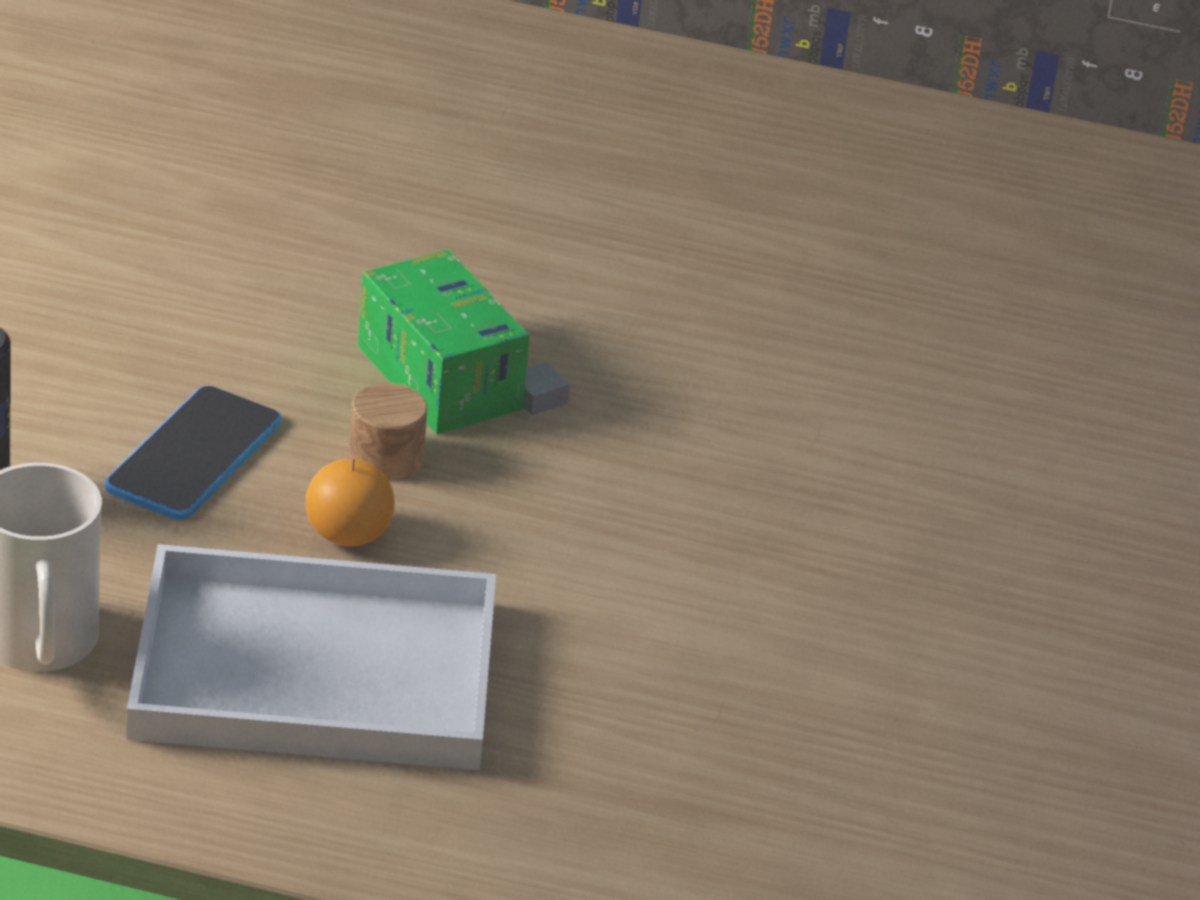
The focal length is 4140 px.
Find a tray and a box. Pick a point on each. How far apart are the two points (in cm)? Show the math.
Tray: at (313, 657), depth ≈ 276.0 cm
Box: at (443, 339), depth ≈ 294.9 cm
Difference in the image plane ≈ 23.1 cm
Depth difference = 294.9 − 276.0 = 18.9 cm
Distance = √(difference in the image plane² + depth difference²) = √(23.1² + 18.9²) = 29.8 cm
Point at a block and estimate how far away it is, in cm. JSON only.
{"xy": [544, 389], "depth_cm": 299.7}
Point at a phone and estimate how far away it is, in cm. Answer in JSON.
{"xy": [193, 452], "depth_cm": 291.7}
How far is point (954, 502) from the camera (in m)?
2.962
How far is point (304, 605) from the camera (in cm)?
280.2
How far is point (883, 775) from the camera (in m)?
2.721
